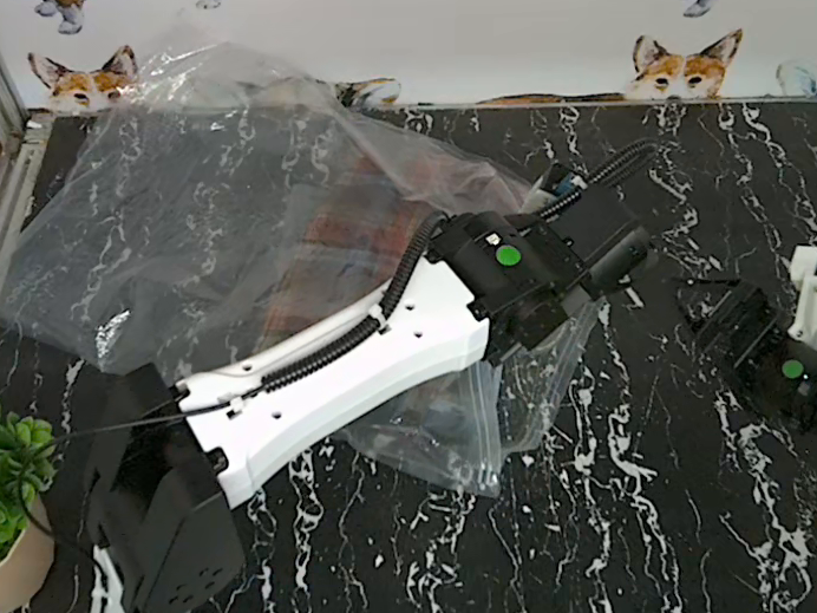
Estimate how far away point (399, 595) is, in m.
0.834
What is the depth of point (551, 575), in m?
0.844
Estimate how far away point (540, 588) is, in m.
0.837
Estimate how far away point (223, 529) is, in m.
0.465
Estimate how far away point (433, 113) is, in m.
1.244
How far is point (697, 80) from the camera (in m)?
1.261
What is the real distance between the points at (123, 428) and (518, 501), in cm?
52.2
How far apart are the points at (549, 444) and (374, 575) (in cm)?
22.3
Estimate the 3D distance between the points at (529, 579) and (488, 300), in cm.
44.4
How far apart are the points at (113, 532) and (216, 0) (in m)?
0.776
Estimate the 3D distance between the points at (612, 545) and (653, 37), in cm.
66.8
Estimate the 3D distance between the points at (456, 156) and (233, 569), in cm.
62.7
